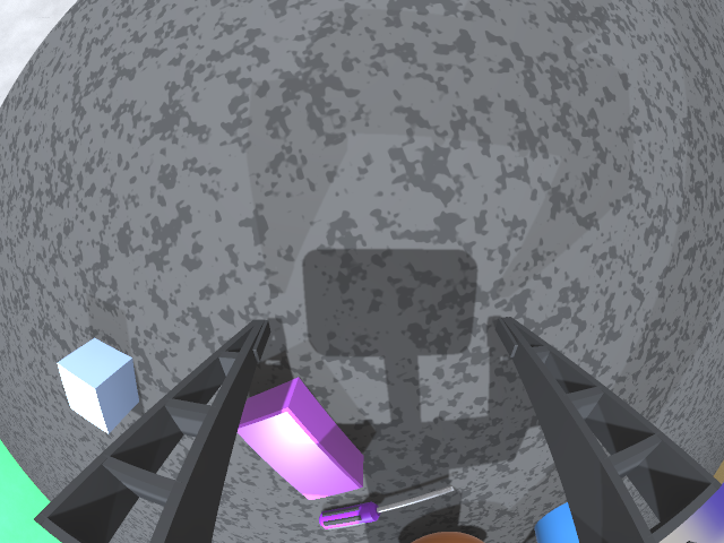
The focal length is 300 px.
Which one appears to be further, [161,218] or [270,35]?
[161,218]

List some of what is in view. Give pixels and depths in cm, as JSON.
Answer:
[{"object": "screwdriver", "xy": [367, 511], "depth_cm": 15.1}, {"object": "cube", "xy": [100, 384], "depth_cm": 10.8}, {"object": "block", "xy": [301, 441], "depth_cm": 11.7}]

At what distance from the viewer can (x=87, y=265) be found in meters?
0.125

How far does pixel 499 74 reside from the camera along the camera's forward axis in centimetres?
10.1

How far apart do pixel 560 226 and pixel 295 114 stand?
0.410 ft

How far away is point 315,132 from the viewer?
0.359 ft

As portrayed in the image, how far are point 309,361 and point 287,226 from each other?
0.203 feet

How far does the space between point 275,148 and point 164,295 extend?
0.090m

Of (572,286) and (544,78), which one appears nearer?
(544,78)

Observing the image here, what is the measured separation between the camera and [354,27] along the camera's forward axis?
3.83 inches

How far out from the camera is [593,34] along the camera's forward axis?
8.9cm

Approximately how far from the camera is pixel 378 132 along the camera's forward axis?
0.109m

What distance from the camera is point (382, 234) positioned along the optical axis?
0.119 m

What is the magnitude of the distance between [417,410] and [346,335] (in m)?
0.056

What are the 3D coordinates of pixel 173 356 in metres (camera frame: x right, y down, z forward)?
(-0.102, 0.046, 0.137)

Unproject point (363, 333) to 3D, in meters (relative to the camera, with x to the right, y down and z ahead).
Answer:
(0.001, 0.027, 0.130)

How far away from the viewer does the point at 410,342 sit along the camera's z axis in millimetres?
131
